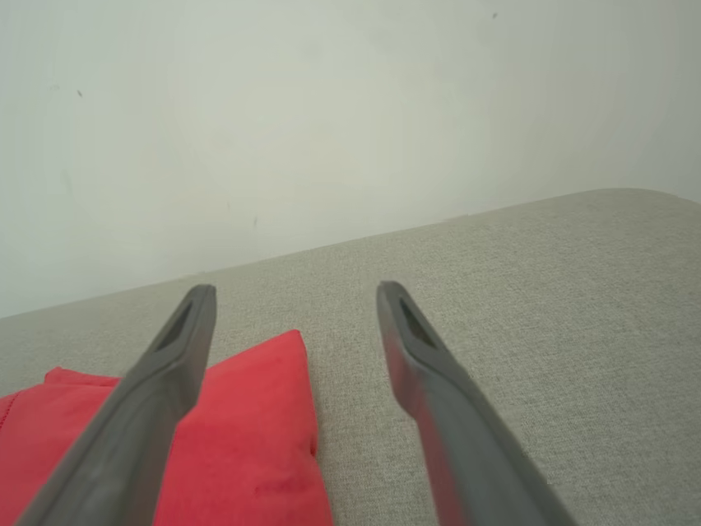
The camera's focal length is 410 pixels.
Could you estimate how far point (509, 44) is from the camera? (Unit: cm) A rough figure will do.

approx. 56 cm

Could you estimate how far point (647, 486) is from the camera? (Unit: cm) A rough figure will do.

approx. 18 cm

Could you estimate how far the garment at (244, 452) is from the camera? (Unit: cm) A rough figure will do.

approx. 18 cm

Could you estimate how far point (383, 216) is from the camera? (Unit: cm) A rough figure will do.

approx. 64 cm

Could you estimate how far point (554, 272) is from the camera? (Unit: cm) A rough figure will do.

approx. 33 cm

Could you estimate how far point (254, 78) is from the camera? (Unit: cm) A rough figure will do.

approx. 55 cm

